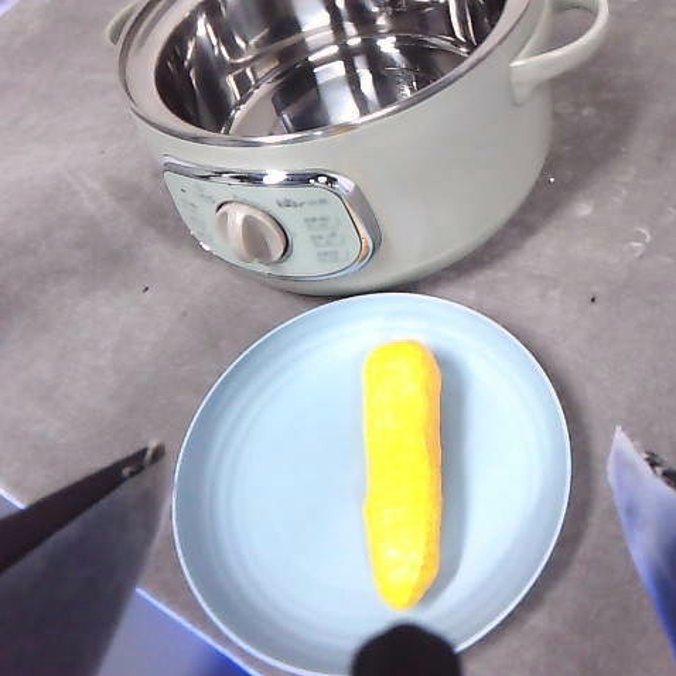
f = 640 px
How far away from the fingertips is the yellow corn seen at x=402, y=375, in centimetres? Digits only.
18.6
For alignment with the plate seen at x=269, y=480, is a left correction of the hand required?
yes
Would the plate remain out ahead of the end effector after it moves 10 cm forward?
yes
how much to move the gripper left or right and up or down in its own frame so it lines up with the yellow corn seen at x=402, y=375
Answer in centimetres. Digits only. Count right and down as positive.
(0.4, 6.1)
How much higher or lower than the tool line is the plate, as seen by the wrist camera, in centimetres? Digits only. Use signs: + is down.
12.2
